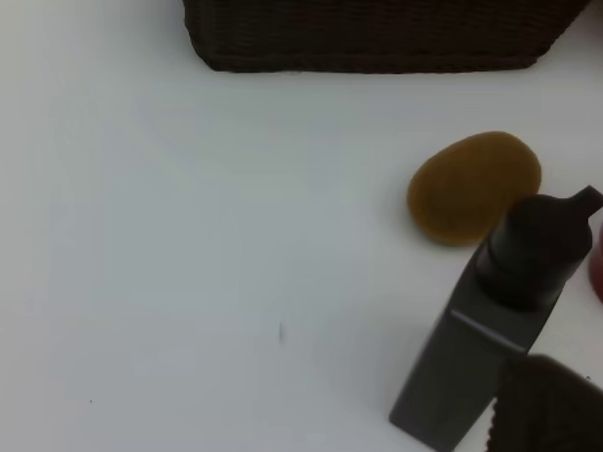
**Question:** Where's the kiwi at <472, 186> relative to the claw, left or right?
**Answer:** Right.

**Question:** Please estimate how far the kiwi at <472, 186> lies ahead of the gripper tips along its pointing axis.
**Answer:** 34.0 centimetres.

